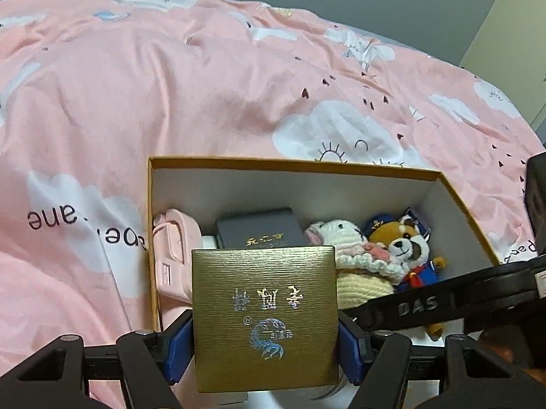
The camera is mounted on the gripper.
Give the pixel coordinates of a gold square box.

(264,318)

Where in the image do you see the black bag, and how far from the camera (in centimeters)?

I can't tell, because I don't see any black bag.

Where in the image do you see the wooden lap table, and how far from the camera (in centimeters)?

I can't answer that: there isn't a wooden lap table in the photo.

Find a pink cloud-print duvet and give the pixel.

(103,112)

